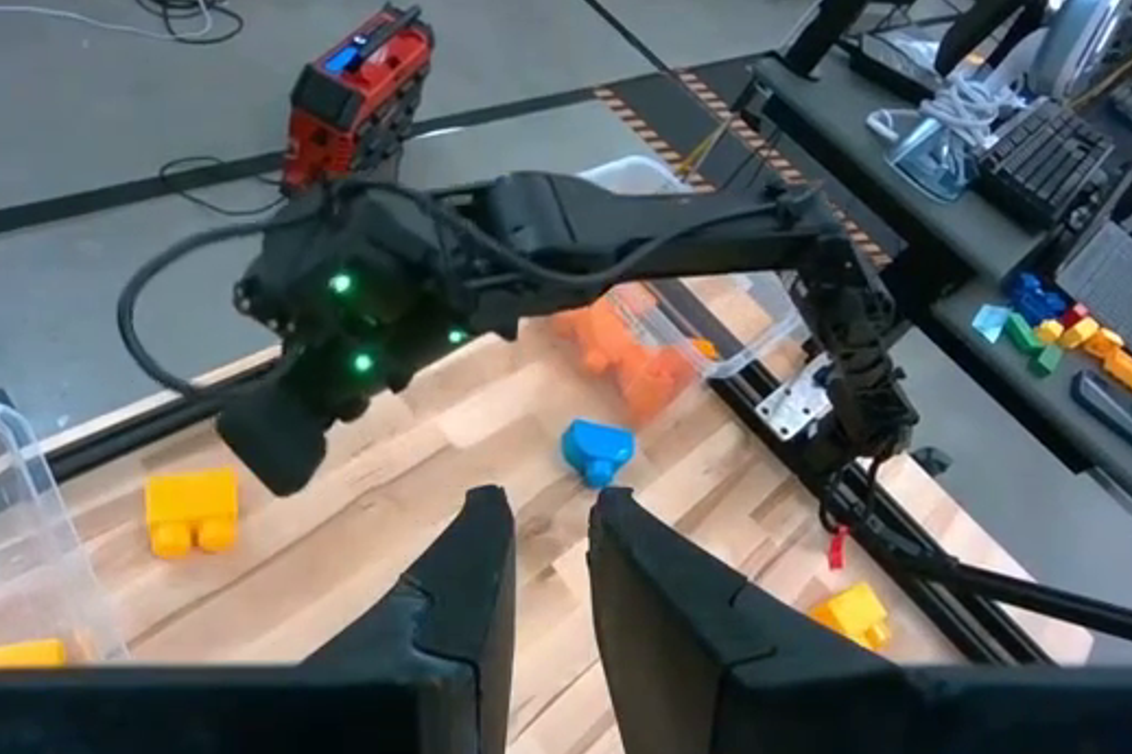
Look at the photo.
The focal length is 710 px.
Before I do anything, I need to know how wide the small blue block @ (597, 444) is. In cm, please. Maybe 6.1 cm.
